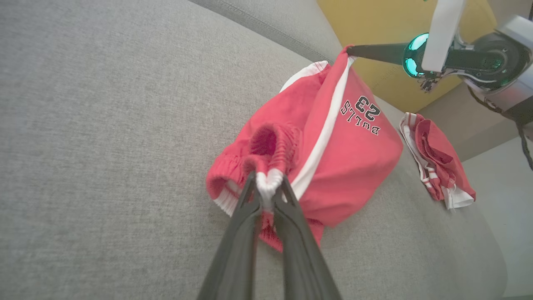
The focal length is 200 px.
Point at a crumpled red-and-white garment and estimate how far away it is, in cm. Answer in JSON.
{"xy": [437, 158], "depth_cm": 33.7}
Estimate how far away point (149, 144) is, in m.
0.137
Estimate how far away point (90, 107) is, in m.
0.129
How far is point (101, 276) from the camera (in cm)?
9.6
